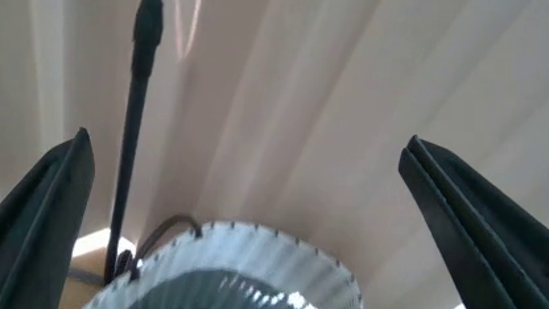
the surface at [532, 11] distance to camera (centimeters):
65.4
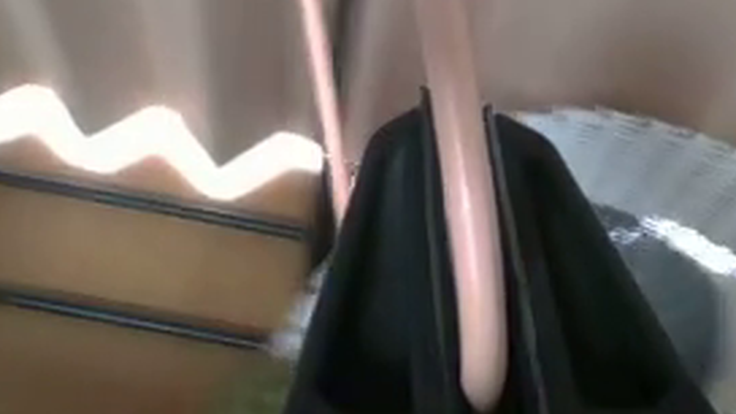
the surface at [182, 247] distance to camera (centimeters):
115.2
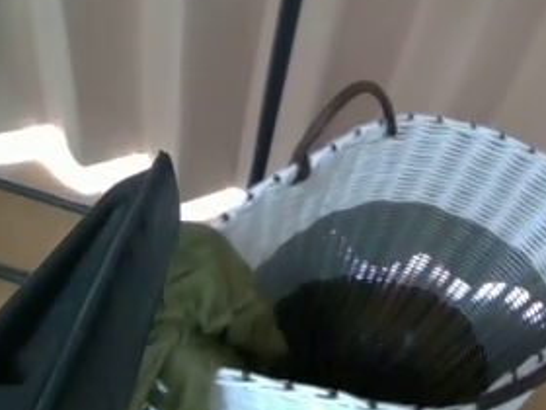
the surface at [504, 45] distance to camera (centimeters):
80.6
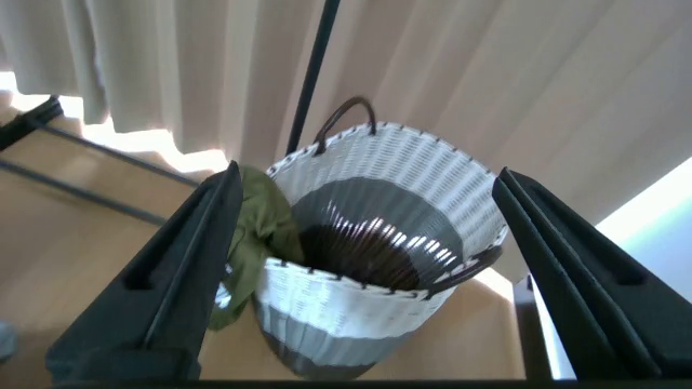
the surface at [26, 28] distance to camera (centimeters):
81.5
